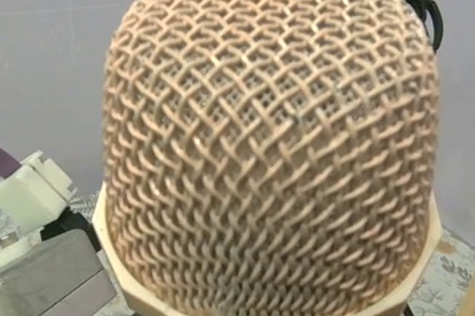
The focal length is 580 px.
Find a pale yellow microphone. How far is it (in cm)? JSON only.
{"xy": [270, 224], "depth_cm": 6.2}
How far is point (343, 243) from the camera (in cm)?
6.5
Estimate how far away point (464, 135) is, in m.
0.73
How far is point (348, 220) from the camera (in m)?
0.06
